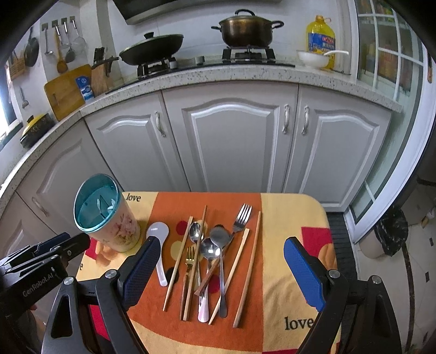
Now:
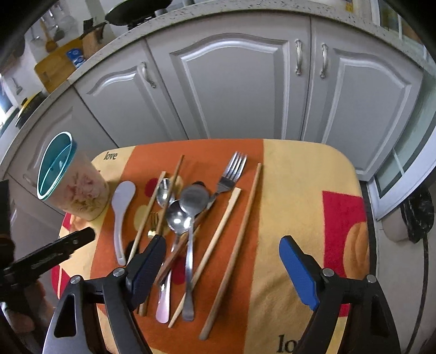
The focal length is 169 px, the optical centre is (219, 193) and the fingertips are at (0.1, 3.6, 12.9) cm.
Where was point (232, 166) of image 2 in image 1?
[241, 214]
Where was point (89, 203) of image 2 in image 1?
[128, 238]
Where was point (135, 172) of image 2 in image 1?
[162, 214]
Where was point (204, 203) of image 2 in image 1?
[226, 239]
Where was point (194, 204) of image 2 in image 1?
[220, 240]
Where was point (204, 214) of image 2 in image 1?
[227, 246]
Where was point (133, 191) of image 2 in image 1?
[167, 230]
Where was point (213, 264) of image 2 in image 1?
[236, 277]
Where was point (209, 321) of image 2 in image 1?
[238, 315]
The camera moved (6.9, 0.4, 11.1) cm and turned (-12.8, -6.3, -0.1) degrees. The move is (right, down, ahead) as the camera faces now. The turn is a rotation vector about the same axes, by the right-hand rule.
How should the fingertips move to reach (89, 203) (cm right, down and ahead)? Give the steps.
Same point in image 1: (128, 238)
Lens distortion: too large to triangulate
Estimated depth: about 22.6 cm
Right of the camera: about -22.4 cm
Down from the camera: about 1.7 cm
Offset = (right, down, depth) - fingertips = (-22.4, 1.7, 22.6) - (0.1, 3.6, 12.9) = (-22.5, -1.9, 9.7) cm
Between the fingers? no
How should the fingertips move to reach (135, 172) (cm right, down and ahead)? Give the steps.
Same point in image 1: (162, 214)
Lens distortion: too large to triangulate
Estimated depth: about 28.6 cm
Right of the camera: about -15.8 cm
Down from the camera: about -4.0 cm
Offset = (right, down, depth) - fingertips = (-15.8, -4.0, 28.6) - (0.1, 3.6, 12.9) = (-15.9, -7.6, 15.7) cm
Between the fingers? no
